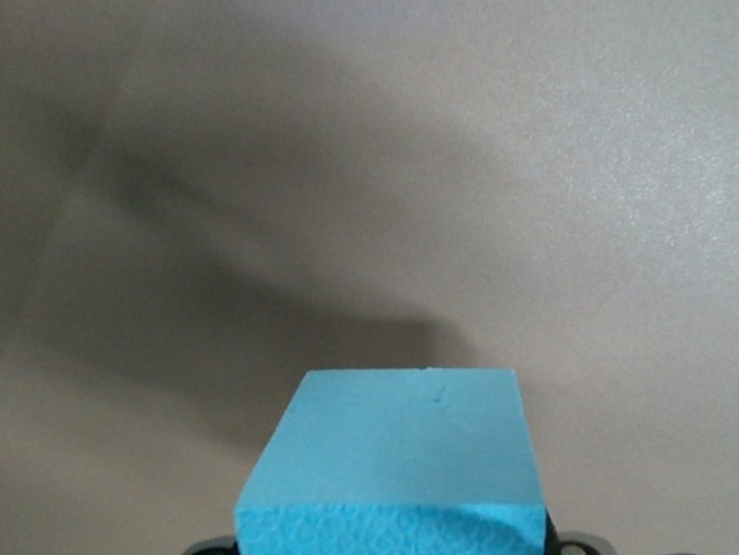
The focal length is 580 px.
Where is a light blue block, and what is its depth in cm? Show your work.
Position in the image: (391, 509)
Edge pixels: (237, 506), (543, 506)
Apparent size = 543 − 237 = 306 px
True size ≈ 5.6 cm
Distance from the camera = focal length × true size ÷ apparent size = 580 × 5.6 ÷ 306 = 10.6 cm
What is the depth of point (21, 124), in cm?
19.3
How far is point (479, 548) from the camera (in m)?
0.106
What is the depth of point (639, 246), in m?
0.197
